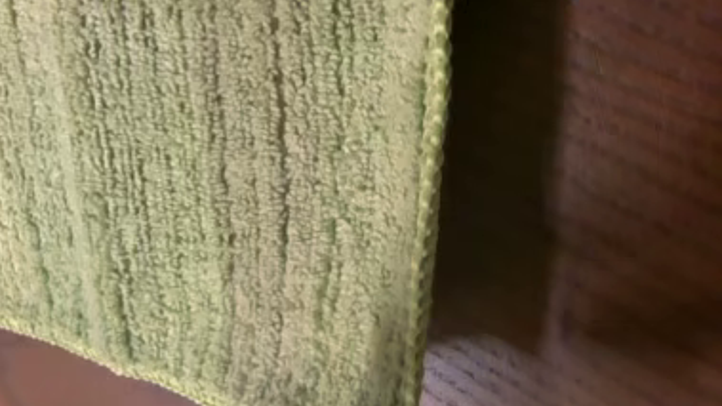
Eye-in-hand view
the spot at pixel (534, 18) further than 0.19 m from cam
no
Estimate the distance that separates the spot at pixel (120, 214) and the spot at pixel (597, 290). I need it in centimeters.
10.4 cm
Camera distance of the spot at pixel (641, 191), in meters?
0.095 m
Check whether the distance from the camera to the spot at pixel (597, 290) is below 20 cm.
yes
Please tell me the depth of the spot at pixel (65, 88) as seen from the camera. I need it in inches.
5.5 in
